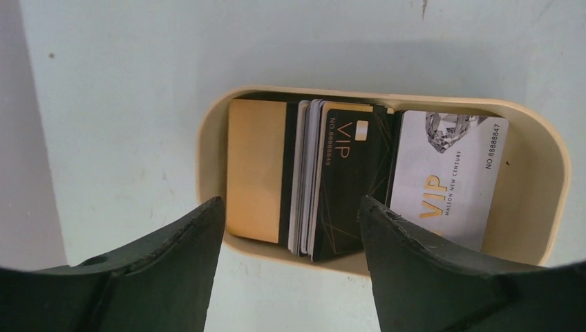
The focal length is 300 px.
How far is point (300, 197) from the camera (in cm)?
16.6
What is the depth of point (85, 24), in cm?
23.4
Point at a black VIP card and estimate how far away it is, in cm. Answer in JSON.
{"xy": [352, 180], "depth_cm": 16.9}
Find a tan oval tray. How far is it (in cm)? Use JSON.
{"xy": [546, 153], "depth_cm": 14.0}
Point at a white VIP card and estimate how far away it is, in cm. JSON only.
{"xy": [445, 176], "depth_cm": 17.0}
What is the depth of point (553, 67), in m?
0.16
